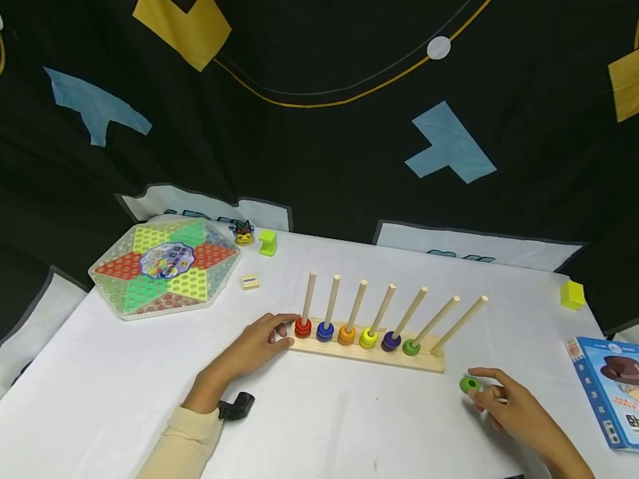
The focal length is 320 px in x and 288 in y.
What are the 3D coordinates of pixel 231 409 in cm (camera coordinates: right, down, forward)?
(-12.3, 26.7, 45.6)

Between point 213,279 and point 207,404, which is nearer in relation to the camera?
point 207,404

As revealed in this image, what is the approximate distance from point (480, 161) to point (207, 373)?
0.551 metres

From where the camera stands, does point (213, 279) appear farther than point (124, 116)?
Yes

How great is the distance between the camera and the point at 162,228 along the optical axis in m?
0.725

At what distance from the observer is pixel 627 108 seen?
430 millimetres

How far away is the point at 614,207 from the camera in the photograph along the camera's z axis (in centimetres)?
57.3

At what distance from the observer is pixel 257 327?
0.536 metres

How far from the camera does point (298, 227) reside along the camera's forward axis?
2.472 feet

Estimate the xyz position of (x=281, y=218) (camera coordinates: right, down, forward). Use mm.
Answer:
(-86, -53, 742)

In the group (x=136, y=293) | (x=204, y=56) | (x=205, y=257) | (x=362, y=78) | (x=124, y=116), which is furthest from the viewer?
(x=205, y=257)

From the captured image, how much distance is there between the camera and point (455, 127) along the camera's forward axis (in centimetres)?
47.4

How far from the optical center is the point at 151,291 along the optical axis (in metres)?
0.612

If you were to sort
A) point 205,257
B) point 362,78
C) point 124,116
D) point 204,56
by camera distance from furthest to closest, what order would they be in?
point 205,257 → point 124,116 → point 204,56 → point 362,78

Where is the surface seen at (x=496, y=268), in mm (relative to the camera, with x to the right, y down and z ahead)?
(405, 73, 738)

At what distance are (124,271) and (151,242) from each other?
8.9cm

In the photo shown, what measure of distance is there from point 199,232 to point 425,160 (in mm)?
499

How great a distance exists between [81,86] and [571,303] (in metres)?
0.969

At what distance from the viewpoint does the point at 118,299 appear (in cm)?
59.8

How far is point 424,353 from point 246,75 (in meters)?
0.576

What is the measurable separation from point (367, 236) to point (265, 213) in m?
0.237

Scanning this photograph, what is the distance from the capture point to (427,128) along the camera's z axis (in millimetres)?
485

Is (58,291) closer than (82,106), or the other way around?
(82,106)
